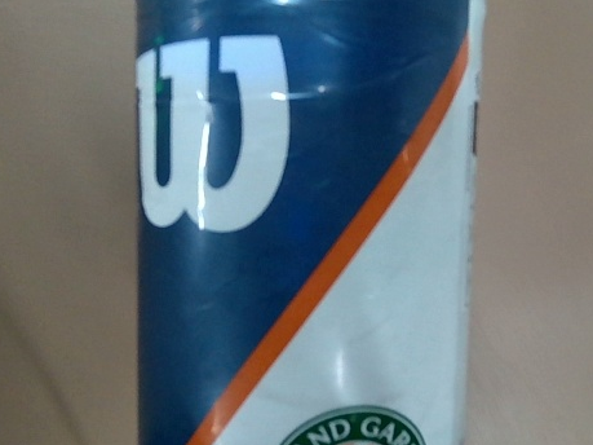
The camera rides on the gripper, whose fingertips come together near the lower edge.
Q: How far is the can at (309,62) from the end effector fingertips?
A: The gap between the jaw tips and the can at (309,62) is about 122 mm.
